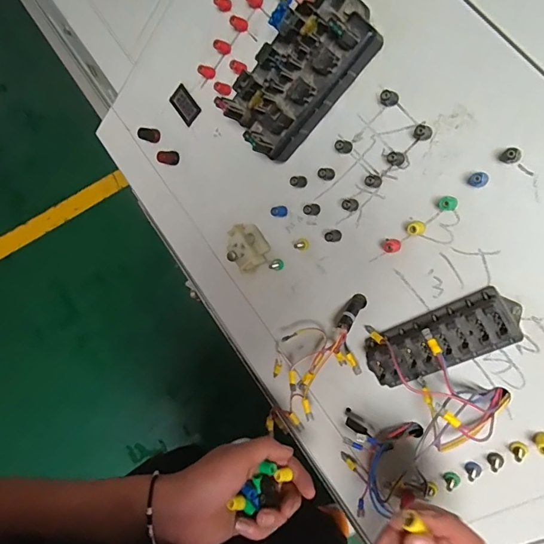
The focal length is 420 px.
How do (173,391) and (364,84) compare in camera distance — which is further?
(173,391)

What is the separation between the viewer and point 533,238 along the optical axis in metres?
0.354

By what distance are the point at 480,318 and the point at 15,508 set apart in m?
0.420

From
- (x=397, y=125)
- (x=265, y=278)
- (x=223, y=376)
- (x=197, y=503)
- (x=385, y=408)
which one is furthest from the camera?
(x=223, y=376)

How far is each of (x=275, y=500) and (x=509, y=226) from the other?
32.5 cm

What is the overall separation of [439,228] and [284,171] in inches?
6.94

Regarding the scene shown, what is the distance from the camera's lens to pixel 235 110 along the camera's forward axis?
435mm

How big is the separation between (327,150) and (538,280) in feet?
0.760

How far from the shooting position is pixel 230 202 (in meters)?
0.523

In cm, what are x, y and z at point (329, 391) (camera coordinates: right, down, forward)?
(6.4, 13.4, 47.0)

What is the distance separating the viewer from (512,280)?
1.203ft

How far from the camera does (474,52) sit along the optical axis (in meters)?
0.350

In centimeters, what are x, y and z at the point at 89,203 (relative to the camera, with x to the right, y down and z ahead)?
(-73.8, -27.6, 168.4)

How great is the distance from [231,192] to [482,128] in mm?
284

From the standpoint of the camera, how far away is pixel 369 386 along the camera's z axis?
0.467m

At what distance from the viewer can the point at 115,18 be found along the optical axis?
24.38 inches

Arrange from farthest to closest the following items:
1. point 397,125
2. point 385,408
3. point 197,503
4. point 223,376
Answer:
point 223,376 → point 385,408 → point 397,125 → point 197,503

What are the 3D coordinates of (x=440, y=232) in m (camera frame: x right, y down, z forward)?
(0.158, -0.037, 0.391)

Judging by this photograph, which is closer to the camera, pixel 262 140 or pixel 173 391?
pixel 262 140

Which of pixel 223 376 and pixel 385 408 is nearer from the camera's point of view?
pixel 385 408

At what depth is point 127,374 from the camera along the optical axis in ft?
5.279

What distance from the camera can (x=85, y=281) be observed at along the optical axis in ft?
5.255

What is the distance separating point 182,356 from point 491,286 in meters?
1.365
